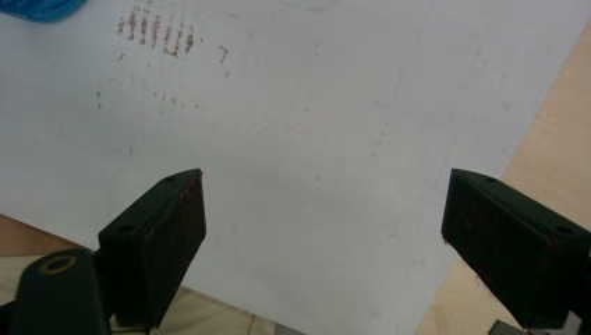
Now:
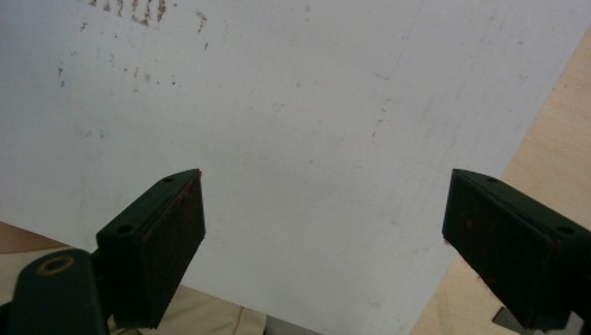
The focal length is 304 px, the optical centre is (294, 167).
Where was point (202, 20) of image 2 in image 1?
[224, 52]
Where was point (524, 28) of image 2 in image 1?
[507, 63]
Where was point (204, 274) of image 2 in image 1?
[216, 280]
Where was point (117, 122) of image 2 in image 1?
[145, 139]
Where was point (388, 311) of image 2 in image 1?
[387, 321]
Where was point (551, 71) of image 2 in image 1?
[532, 101]
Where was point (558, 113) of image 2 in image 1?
[542, 138]
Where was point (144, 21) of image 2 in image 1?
[173, 53]
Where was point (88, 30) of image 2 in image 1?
[125, 59]
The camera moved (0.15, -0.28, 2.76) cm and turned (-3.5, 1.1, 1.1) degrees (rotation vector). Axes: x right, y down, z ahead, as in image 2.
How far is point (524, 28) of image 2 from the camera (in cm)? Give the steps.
Match in image 1: (507, 63)
Lens distortion: small
Without the rotation = (507, 63) rotated by (3.5, -1.1, -1.1) degrees = (501, 39)
Shift in x = 501 - 524 = -23 px
Pixels from centre = 501 - 294 = 207 px
Depth = (focal length * move right - pixels from centre * move ahead) / shift = (304 * 0.15 - 207 * 2.76) / (-23) = (45.6 - 571.32) / (-23) = -525.72 / (-23) = 22.9 cm
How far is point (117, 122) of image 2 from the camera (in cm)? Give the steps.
Match in image 1: (145, 139)
Lens distortion: small
Without the rotation = (145, 139) rotated by (3.5, -1.1, -1.1) degrees = (136, 123)
Shift in x = 136 - 117 = 19 px
Pixels from centre = 136 - 294 = -158 px
Depth = (focal length * move right - pixels from centre * move ahead) / shift = (304 * 0.15 - (-158) * 2.76) / 19 = (45.6 - (-436.08)) / 19 = 481.68 / 19 = 25.4 cm
